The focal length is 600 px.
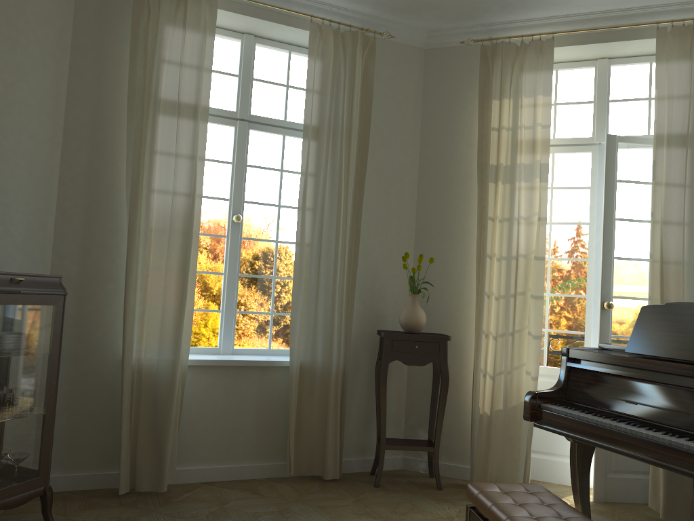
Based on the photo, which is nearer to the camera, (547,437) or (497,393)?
(497,393)

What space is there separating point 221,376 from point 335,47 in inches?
102

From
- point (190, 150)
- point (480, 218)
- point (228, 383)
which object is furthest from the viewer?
point (480, 218)

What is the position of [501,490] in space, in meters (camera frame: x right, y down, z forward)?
(0.68, 1.01, 2.64)

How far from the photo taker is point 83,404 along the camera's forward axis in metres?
3.96

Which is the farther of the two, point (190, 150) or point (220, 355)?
point (220, 355)

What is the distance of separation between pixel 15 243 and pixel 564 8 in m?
4.13

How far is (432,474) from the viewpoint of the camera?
4.66 metres

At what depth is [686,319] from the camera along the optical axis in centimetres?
287

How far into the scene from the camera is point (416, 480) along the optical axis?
4580 mm

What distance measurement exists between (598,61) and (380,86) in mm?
1759

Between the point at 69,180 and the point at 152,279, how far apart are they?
2.78ft

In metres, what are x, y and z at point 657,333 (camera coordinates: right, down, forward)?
(1.53, 0.36, 2.96)

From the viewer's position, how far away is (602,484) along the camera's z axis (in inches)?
171

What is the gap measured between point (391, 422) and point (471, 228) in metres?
1.69

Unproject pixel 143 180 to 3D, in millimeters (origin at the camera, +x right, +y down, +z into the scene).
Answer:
(-1361, -532, 4015)

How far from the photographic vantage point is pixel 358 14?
15.5 ft

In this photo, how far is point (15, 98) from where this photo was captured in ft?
11.9

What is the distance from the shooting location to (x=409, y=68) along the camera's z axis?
502 cm

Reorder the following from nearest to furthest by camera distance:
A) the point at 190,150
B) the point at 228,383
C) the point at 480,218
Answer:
the point at 190,150 → the point at 228,383 → the point at 480,218

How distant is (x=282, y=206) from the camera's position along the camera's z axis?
192 inches

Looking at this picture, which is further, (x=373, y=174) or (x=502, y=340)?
(x=373, y=174)

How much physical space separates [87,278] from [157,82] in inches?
54.8
